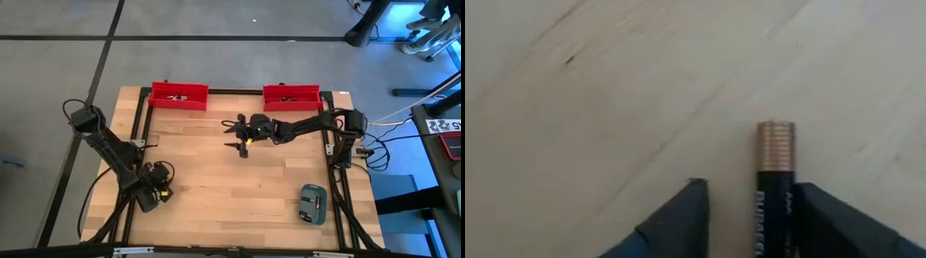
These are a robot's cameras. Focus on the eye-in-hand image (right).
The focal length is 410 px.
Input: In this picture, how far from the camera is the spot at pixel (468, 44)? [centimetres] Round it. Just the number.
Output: 10
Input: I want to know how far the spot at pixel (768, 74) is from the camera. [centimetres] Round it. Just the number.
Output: 10
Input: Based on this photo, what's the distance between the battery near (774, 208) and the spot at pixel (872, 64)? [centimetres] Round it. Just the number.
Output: 4
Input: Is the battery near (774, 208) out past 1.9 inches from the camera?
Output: Yep
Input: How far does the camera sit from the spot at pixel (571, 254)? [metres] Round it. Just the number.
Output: 0.10
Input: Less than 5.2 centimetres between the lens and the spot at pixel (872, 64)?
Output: Nope
